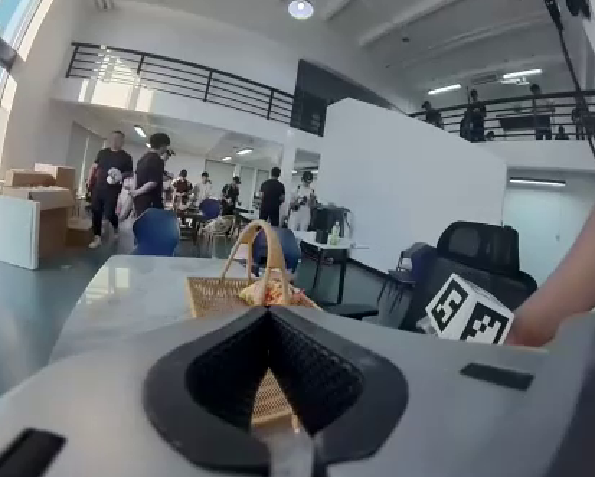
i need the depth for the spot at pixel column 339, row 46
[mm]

The depth is 4794 mm.

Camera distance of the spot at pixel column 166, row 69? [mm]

Roughly 3084 mm from the viewpoint.

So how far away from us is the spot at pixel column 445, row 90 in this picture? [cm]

The depth is 599.9 cm.

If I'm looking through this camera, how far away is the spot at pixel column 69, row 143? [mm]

I'd say 3108 mm.

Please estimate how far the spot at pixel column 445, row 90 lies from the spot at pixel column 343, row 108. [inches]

Just about 193.7 in.

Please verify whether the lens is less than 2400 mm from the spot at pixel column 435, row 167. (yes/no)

no

